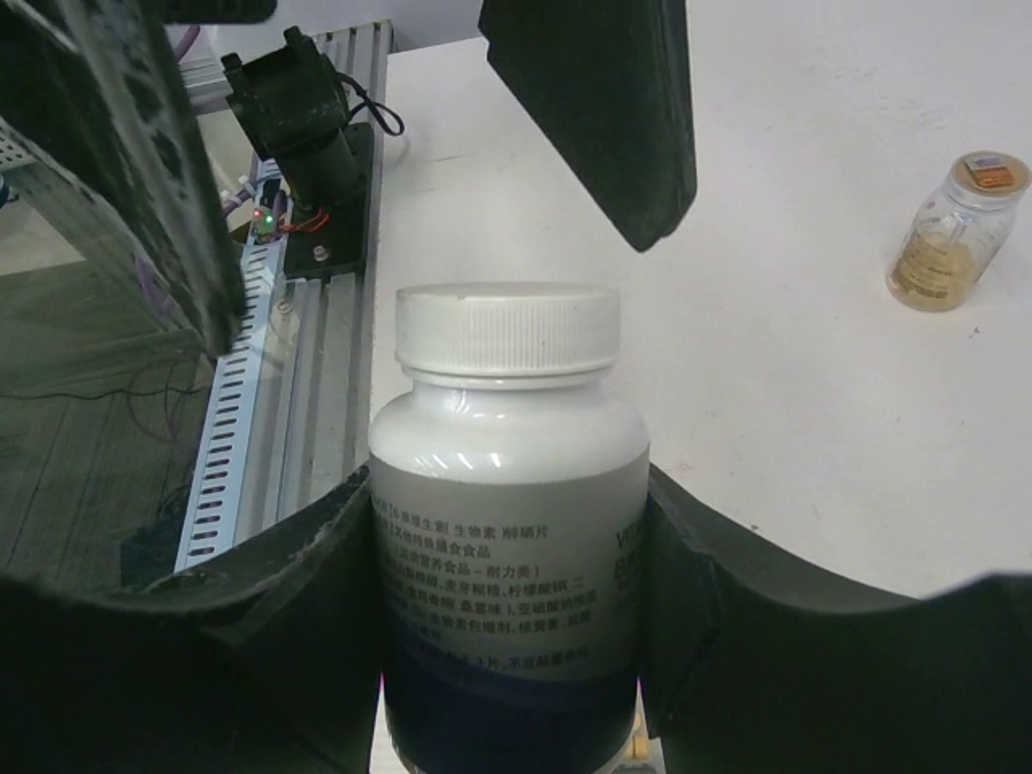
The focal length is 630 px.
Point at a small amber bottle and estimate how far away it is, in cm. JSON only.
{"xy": [952, 234], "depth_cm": 37.6}
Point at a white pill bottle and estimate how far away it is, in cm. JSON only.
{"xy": [508, 534], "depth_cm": 9.5}
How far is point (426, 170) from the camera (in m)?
0.58
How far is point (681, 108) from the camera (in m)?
0.11
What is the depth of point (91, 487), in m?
1.34
